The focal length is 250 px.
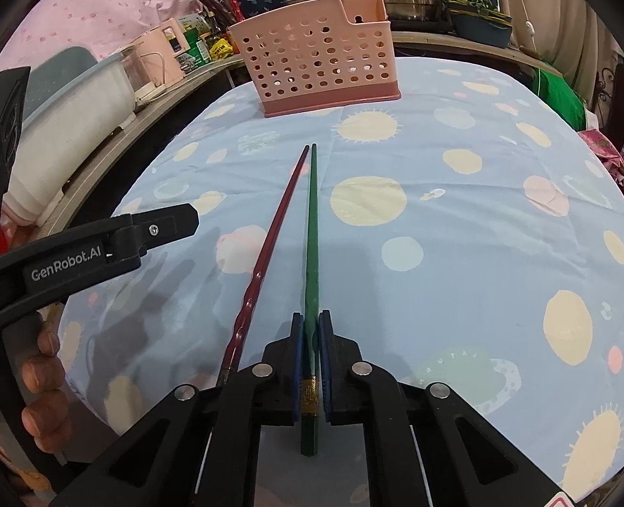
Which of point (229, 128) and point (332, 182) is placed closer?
point (332, 182)

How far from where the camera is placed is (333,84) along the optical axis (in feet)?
0.831

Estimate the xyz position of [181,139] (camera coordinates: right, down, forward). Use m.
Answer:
(-0.226, -0.200, 0.362)

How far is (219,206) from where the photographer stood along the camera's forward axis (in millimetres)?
208

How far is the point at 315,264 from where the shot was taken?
148 millimetres

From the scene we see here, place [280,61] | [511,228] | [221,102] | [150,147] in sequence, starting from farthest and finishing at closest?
1. [150,147]
2. [221,102]
3. [280,61]
4. [511,228]

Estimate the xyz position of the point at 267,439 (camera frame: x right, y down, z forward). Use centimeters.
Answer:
(-2.1, 9.0, 9.6)

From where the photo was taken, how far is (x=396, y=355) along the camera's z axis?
0.108 m

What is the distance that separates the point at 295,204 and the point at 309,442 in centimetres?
15.3

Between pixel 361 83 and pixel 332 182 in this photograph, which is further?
pixel 361 83

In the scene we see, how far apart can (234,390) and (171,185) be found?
0.277 m

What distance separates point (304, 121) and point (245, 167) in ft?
0.305

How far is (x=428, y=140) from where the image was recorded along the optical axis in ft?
0.635

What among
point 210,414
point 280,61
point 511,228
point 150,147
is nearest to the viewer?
point 210,414

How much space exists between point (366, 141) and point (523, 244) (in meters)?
0.159

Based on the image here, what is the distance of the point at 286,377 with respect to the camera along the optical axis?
0.077 m

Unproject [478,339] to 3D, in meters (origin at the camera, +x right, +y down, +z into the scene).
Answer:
(0.082, 0.042, 0.100)

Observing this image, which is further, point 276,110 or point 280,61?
point 276,110

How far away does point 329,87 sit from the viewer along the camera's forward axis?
25.8 cm

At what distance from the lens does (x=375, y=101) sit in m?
0.257

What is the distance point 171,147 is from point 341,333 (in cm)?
41.0

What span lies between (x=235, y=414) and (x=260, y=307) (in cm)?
8.7

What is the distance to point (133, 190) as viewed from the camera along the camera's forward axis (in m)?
0.305
